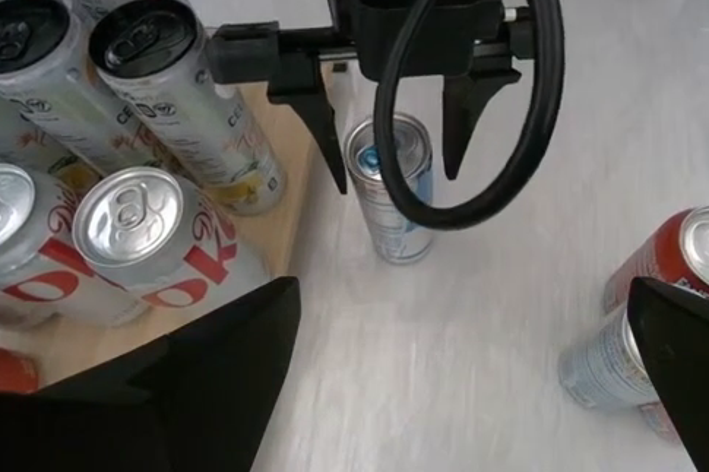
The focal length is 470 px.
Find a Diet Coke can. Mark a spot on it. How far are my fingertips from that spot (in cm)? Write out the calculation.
Where the fingertips would meet: pixel (460, 296), depth: about 11.0 cm
Diet Coke can: pixel (157, 240), depth: about 22.1 cm
Ahead = object depth - fingertip depth = 22.1 - 11.0 = 11.1 cm
Right of the fingertips: about -13.2 cm
Down from the fingertips: about -0.7 cm
Distance = sqrt(ahead^2 + right^2 + down^2) = sqrt(11.1^2 + (-13.2)^2 + (-0.7)^2) = 17.3 cm
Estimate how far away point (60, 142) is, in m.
0.28
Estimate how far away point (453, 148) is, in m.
0.28
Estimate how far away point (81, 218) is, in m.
0.23
